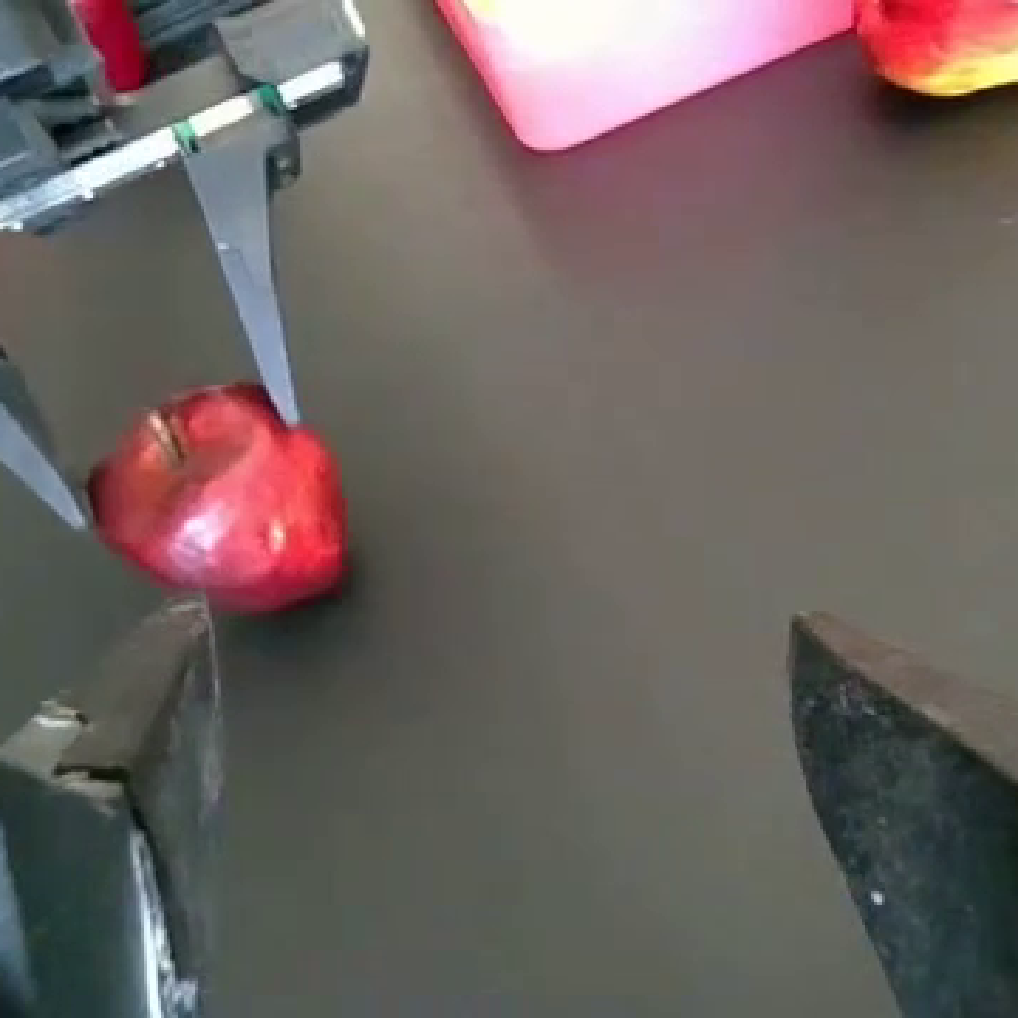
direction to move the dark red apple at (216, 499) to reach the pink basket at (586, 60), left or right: right
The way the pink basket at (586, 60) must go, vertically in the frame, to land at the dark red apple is down.
